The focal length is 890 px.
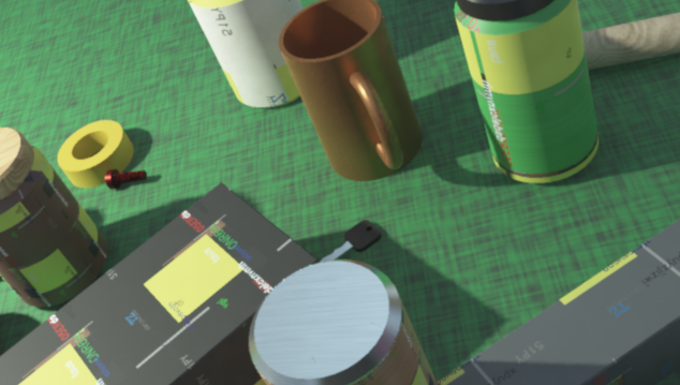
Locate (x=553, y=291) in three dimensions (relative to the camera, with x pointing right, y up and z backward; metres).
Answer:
(0.115, -0.053, -0.488)

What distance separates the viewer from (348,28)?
57.8cm

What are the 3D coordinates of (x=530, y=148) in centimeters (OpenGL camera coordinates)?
(10.9, 2.5, -51.7)

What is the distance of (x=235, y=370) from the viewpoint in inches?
18.28

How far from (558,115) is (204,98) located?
317 millimetres

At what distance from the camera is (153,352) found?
45.8 centimetres

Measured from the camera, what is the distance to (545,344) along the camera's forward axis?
421 mm

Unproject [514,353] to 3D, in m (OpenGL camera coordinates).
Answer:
(0.081, -0.075, -0.422)

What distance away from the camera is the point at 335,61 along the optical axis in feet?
1.707

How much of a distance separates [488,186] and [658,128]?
0.347ft

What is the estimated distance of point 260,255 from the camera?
48.2cm

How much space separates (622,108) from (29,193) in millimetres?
372

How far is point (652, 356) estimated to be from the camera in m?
0.417

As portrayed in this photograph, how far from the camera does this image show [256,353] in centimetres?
36.3

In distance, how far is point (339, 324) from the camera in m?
0.359
